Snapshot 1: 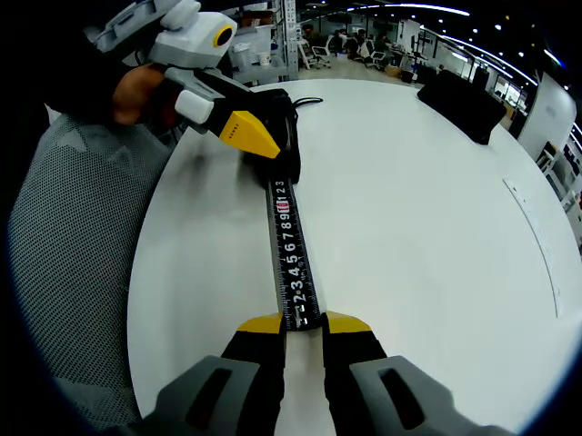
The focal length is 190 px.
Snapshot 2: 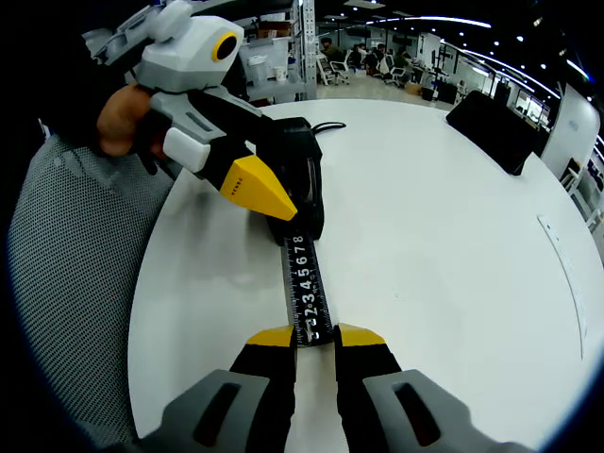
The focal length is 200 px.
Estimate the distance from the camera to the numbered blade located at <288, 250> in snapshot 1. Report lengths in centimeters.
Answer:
13.8
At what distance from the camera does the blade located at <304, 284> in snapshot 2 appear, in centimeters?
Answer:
13.0
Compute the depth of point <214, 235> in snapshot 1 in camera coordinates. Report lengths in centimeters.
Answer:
16.5
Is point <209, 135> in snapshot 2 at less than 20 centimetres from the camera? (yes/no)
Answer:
yes
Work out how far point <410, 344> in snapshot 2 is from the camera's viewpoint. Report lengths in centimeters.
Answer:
11.2
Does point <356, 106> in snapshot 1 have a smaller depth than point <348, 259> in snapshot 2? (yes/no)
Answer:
no
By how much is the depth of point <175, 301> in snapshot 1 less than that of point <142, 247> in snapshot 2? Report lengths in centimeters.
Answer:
5.3
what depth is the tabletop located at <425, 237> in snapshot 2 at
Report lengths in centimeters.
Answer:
16.6
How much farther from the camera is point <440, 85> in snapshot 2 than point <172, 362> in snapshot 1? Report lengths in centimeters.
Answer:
265.2
